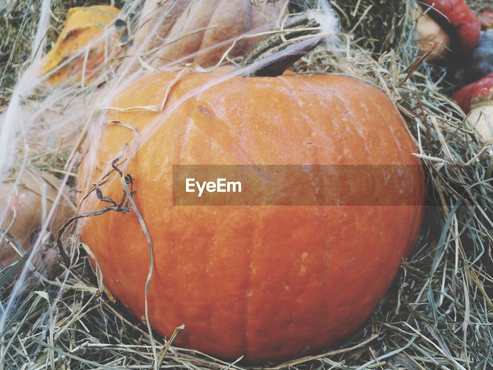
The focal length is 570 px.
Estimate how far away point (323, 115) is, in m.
0.56
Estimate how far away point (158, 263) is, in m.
0.54
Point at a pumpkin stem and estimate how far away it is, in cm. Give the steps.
Location: (283, 47)
Opposite edges: (243, 75), (319, 23)
Size in pixels = √((319 - 243)² + (75 - 23)²) = 92 px
Real size ≈ 9.8 cm
Depth = focal length × real size / size in pixels = 570 × 9.8 / 92 = 60.7 cm
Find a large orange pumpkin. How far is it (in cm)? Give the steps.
Location: (252, 244)
Opposite edges: (84, 200), (419, 225)
Size in pixels = √((419 - 84)² + (225 - 200)²) = 336 px
Real size ≈ 32.0 cm
Depth = focal length × real size / size in pixels = 570 × 32.0 / 336 = 54.3 cm
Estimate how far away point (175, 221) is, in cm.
53.0
